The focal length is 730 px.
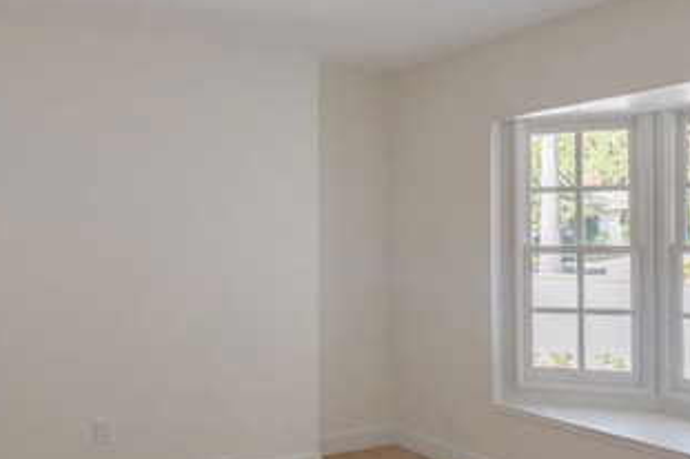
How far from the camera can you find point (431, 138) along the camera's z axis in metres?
4.76

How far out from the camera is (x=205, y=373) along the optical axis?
394cm

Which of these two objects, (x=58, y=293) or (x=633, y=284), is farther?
(x=633, y=284)

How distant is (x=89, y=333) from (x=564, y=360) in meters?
2.67

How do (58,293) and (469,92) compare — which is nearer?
(58,293)

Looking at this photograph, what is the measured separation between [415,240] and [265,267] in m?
1.14

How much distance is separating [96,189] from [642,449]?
9.43 feet

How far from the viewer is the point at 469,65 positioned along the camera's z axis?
449cm

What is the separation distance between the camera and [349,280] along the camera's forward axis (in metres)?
4.91

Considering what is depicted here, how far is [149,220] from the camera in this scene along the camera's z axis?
3761 mm

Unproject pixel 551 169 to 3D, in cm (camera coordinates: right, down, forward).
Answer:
(116, -34, 448)

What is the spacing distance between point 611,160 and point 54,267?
3066mm

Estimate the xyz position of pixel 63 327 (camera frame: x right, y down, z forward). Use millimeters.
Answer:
(-1419, 492, 3477)

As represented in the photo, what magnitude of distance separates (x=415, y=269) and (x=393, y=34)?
153 cm

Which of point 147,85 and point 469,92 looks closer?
point 147,85

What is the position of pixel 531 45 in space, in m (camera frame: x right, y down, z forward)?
(0.95, -0.97, 4.11)

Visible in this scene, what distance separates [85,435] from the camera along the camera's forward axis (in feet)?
11.6

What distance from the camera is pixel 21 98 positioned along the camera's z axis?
3380mm

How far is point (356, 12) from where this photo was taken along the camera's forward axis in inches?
145

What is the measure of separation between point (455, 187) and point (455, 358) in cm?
104

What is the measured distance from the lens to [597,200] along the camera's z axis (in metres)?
4.37
